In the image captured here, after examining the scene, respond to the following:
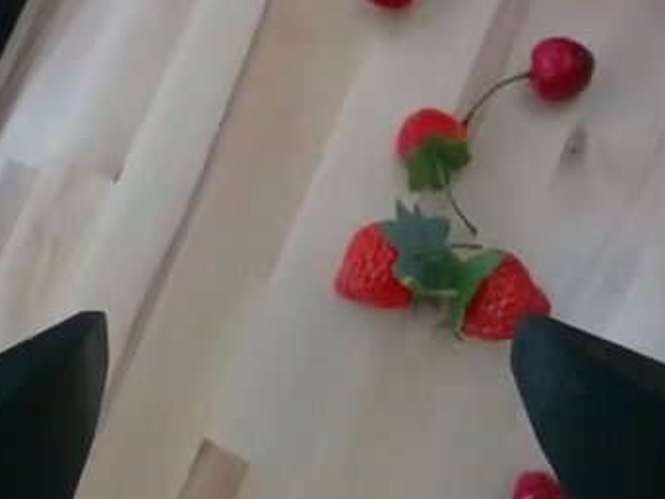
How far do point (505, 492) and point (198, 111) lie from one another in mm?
201

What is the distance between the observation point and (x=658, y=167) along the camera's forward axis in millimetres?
247

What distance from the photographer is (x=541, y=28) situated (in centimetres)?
26.3

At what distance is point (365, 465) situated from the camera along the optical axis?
24.8 centimetres

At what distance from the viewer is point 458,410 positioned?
24.5cm

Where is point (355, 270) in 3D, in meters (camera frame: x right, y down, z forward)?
(0.008, 0.008, 0.236)

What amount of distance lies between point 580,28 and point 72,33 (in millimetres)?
236

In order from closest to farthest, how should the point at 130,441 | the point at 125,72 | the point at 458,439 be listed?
the point at 458,439 → the point at 130,441 → the point at 125,72

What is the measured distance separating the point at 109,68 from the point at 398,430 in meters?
0.213

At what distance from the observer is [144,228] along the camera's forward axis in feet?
0.917

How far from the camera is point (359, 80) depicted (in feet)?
0.895

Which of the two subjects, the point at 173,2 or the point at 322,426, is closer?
the point at 322,426

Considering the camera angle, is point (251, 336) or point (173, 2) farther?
point (173, 2)

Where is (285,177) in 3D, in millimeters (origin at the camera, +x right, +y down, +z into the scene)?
(-21, -31, 272)

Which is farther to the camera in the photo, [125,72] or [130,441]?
[125,72]

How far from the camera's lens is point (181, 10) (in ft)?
0.965

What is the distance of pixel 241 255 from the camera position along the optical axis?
270 millimetres

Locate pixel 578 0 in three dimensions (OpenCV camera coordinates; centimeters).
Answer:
(9.8, -10.0, 26.2)

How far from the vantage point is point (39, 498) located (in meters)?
0.078

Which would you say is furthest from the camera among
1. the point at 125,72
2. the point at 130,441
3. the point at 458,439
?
the point at 125,72

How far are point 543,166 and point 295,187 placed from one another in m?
0.099

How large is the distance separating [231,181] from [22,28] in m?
0.150
